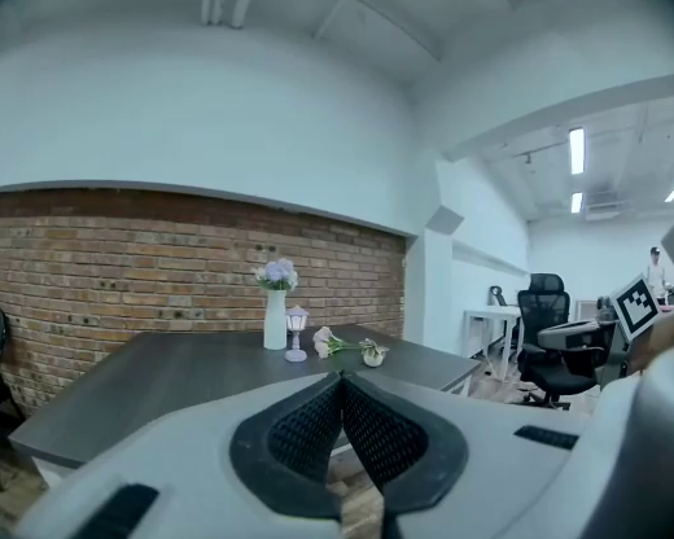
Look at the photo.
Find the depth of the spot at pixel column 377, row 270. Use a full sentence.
In this image, the depth of the spot at pixel column 377, row 270 is roughly 138.5 centimeters.
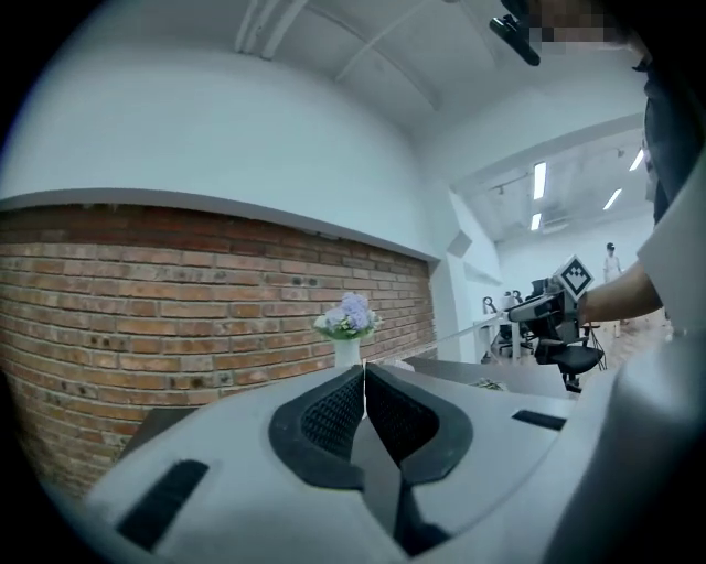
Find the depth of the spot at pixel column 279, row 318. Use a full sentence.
In this image, the depth of the spot at pixel column 279, row 318 is roughly 58.9 centimeters.
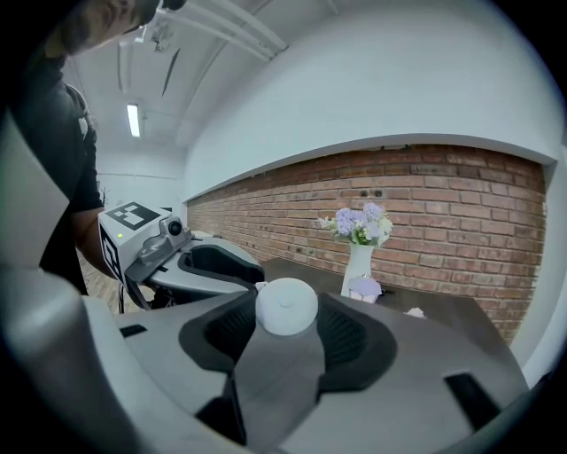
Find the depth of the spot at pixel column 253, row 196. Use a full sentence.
In this image, the depth of the spot at pixel column 253, row 196 is roughly 119.3 centimeters.
